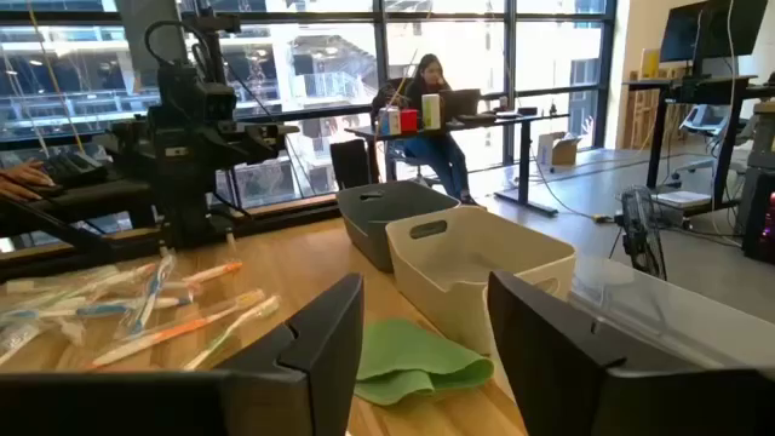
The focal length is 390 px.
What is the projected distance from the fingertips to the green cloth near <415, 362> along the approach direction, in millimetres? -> about 171 millimeters
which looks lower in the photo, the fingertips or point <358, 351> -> point <358, 351>
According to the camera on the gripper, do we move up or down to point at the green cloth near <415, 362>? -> down
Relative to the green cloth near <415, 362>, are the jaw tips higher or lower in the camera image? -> higher
